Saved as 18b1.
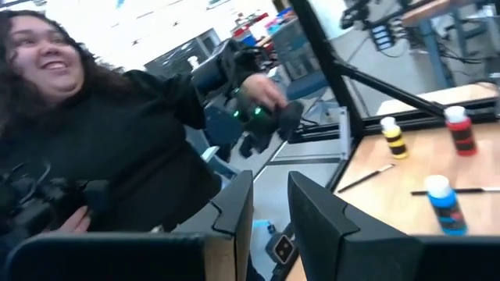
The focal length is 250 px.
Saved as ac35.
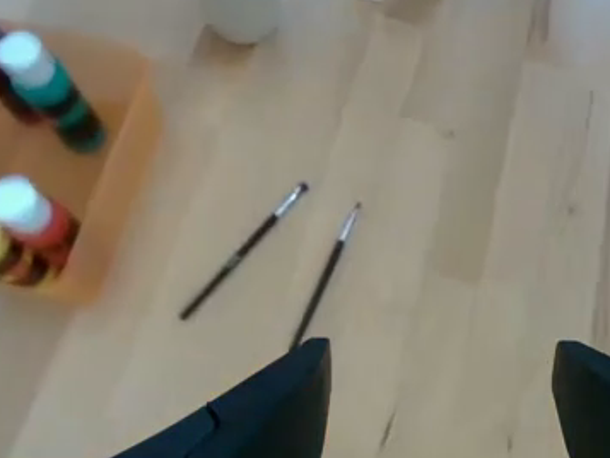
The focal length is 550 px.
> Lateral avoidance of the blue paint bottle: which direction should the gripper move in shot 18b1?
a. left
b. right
a. left
